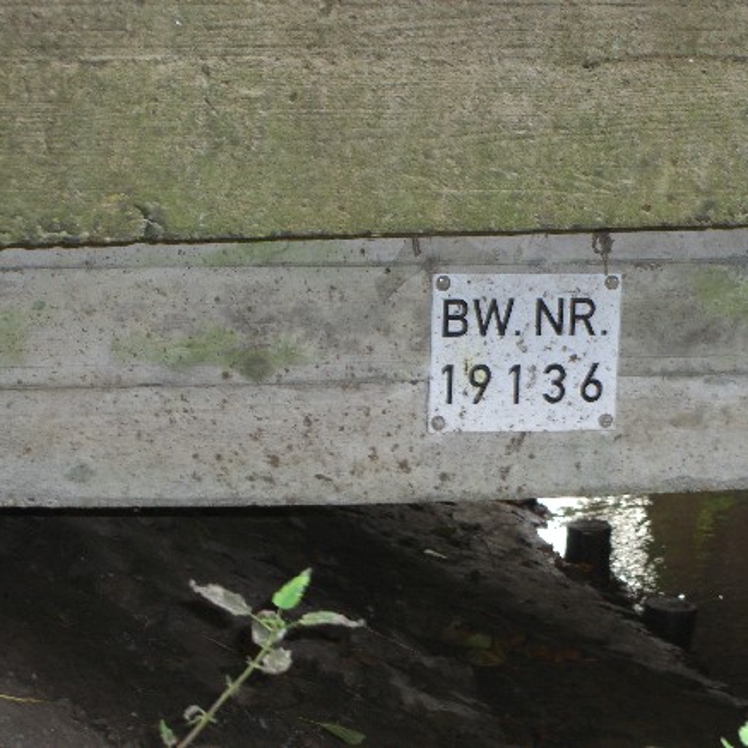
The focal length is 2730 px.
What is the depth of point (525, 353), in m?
2.962
